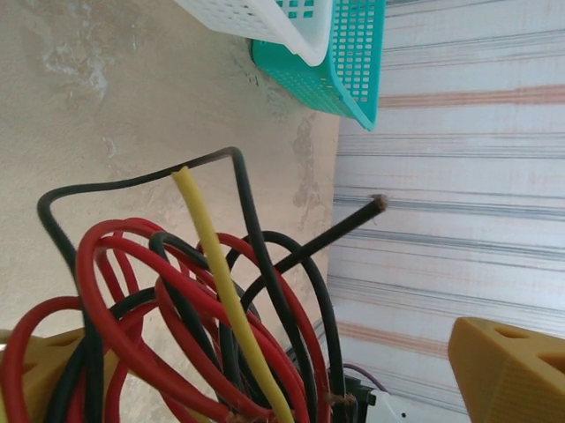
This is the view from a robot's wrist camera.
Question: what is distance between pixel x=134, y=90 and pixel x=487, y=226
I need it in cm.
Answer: 69.3 centimeters

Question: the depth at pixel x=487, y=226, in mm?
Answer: 685 millimeters

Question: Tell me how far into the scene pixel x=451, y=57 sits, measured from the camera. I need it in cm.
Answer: 71.4 centimeters

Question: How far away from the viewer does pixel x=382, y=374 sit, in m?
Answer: 0.765 meters

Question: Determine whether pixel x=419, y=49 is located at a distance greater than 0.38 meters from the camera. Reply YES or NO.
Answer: YES

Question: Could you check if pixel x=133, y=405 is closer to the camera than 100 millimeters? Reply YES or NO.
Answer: NO

